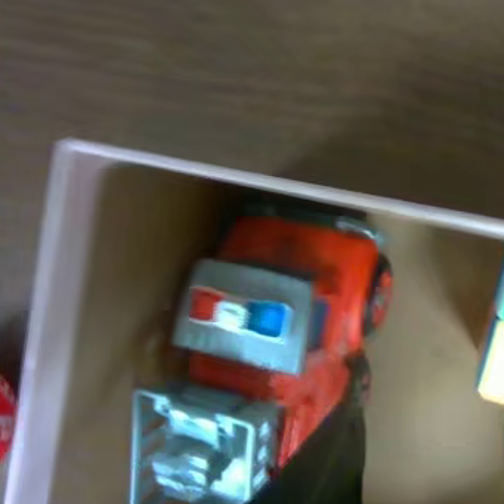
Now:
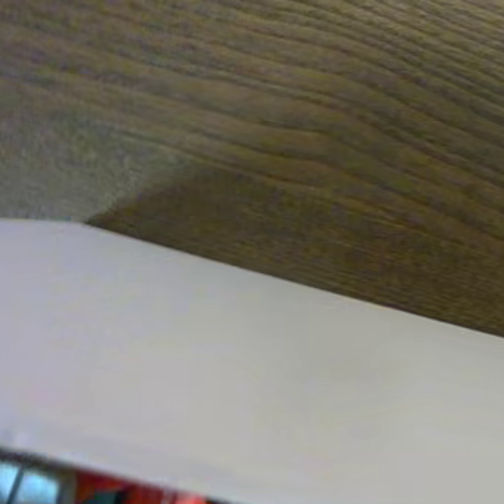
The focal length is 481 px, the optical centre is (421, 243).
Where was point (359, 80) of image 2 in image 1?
[397, 67]
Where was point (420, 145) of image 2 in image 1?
[443, 103]
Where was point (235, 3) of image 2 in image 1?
[311, 32]
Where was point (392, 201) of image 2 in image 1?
[430, 144]
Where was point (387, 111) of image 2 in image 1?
[419, 84]
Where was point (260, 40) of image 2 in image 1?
[330, 52]
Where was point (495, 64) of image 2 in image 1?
[487, 39]
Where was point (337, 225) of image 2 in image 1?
[396, 165]
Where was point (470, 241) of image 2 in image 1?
[486, 163]
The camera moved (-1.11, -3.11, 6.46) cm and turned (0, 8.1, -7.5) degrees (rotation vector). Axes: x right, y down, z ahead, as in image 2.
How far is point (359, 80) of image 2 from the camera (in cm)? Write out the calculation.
Match in image 1: (397, 67)
Lens distortion: small
Corrected for the turn = (397, 67) rotated by (0, -8.1, 7.5) degrees = (352, 58)
Disparity in y = 58 - 80 = -22 px
Pixels from centre = 58 - 243 = -185 px
Depth = (focal length * move down - pixels from centre * move ahead) / disparity = (481 * (-3.11) - (-185) * 6.46) / (-22) = (-1495.91 - (-1195.1)) / (-22) = -300.81 / (-22) = 13.7 cm
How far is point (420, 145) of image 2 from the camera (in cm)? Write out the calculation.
Match in image 1: (443, 103)
Lens distortion: small
Corrected for the turn = (443, 103) rotated by (0, -8.1, 7.5) degrees = (393, 103)
Disparity in y = 103 - 145 = -42 px
Pixels from centre = 103 - 243 = -140 px
Depth = (focal length * move down - pixels from centre * move ahead) / disparity = (481 * (-3.11) - (-140) * 6.46) / (-42) = (-1495.91 - (-904.4)) / (-42) = -591.51 / (-42) = 14.1 cm
